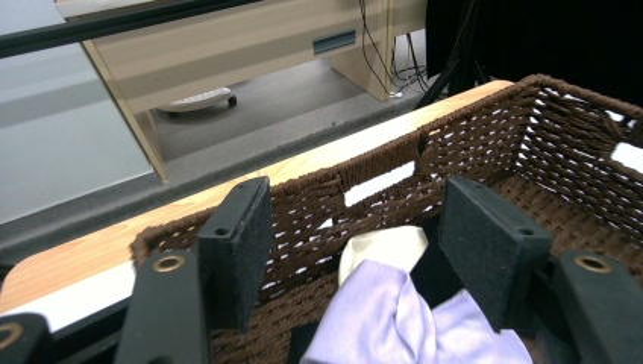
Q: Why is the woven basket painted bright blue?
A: It isn't blue; it's dark brown.
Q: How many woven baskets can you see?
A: There is one woven basket.
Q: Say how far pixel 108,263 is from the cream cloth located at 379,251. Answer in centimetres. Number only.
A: 30.2
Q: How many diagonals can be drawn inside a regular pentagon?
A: A regular pentagon has five diagonals.
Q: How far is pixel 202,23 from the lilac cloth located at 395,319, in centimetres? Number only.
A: 132.0
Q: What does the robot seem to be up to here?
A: It seems to be reaching into a basket to pick up a piece of cloth.
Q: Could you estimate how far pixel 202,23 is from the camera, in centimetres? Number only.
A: 123.6
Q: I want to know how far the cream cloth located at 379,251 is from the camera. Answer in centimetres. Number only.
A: 29.9
